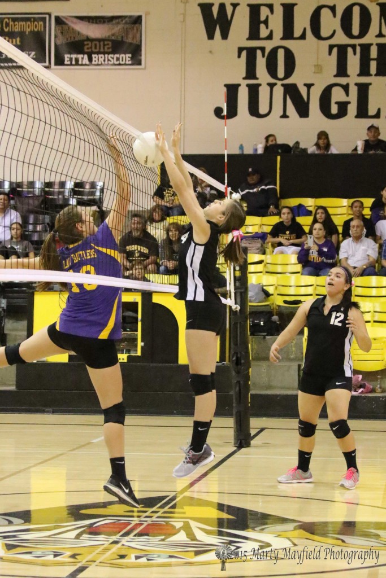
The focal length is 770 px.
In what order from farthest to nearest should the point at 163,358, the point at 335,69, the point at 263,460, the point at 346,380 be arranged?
the point at 335,69 > the point at 163,358 > the point at 263,460 > the point at 346,380

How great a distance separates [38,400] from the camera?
1038 cm

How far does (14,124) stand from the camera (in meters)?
14.8

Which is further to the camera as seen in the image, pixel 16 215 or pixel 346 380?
pixel 16 215

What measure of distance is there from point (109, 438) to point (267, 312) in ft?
21.5

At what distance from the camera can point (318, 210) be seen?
41.2ft

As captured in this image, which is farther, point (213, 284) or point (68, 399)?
point (68, 399)

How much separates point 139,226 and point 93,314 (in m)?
3.15

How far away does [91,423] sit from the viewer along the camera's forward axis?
9492mm

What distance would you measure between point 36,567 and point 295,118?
13.4m

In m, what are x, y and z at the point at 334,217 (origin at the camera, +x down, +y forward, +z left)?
(-1.34, 14.30, -2.62)

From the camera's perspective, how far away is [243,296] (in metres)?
7.88

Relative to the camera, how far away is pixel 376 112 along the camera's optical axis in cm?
1567

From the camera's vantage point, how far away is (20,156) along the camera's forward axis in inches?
597

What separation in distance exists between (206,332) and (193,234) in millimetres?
669

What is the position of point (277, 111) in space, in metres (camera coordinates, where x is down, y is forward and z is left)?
(-3.68, 15.96, -1.76)

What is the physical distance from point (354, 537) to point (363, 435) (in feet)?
14.3

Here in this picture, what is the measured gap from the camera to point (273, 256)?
1257 centimetres

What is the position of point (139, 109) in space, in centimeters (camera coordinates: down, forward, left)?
(-379, 1630, 112)

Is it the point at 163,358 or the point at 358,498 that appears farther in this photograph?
the point at 163,358

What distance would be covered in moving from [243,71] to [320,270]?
579 cm

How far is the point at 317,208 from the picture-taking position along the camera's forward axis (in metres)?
12.7

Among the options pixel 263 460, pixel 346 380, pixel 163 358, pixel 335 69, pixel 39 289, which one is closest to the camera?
pixel 39 289
